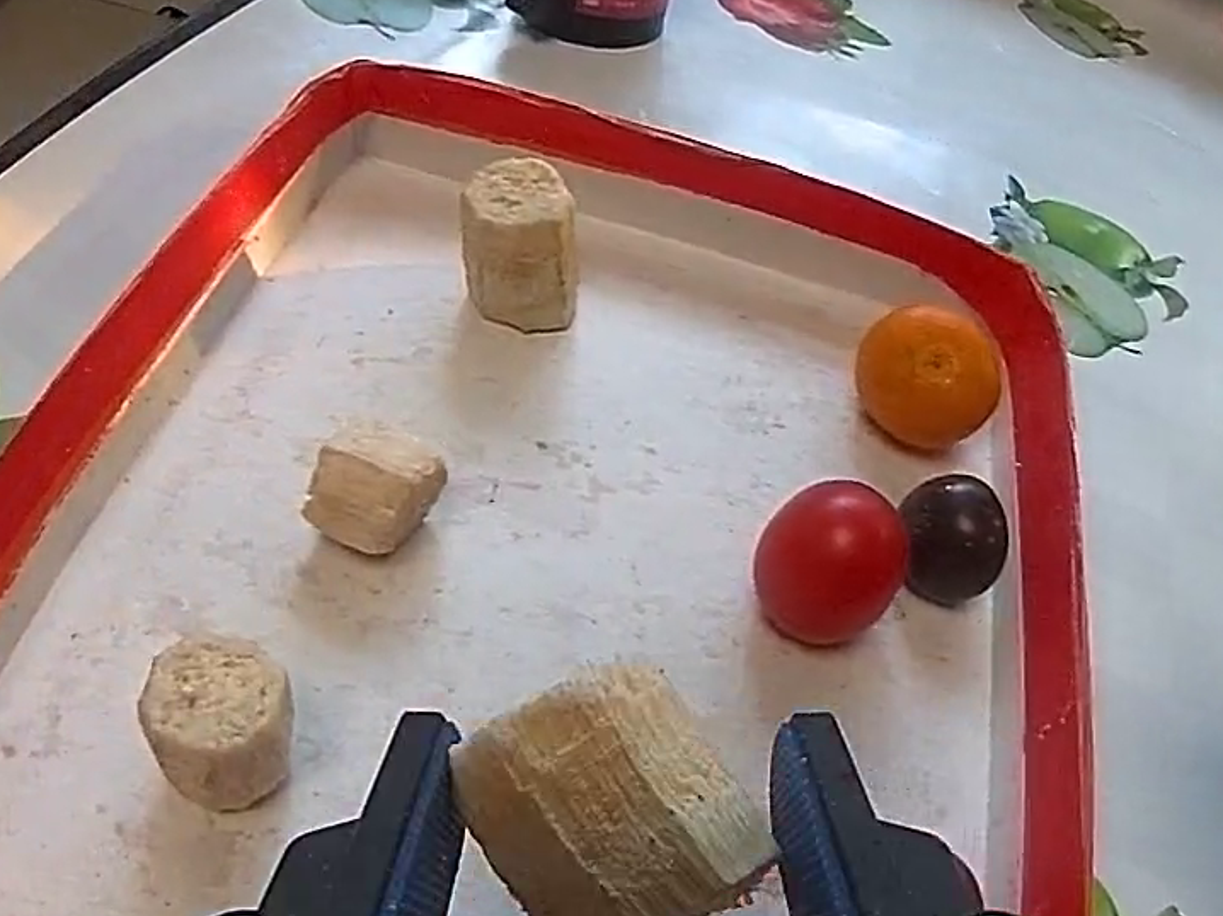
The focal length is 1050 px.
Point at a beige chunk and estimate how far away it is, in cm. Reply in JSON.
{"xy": [595, 795], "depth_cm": 10.5}
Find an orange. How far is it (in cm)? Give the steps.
Location: (925, 365)
Edge pixels: (928, 305), (928, 450)
Size in pixels = 450 − 305 = 145 px
Actual size ≈ 3.5 cm
Distance from the camera = focal length × actual size / size in pixels = 1050 × 3.5 / 145 = 25.3 cm
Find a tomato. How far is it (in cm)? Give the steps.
Location: (832, 549)
Edge pixels: (769, 620), (889, 501)
Size in pixels = √((889 − 769)² + (620 − 501)²) = 169 px
Actual size ≈ 3.3 cm
Distance from the camera = focal length × actual size / size in pixels = 1050 × 3.3 / 169 = 20.5 cm
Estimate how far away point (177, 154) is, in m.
0.262
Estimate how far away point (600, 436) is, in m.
0.239
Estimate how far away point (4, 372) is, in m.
0.213
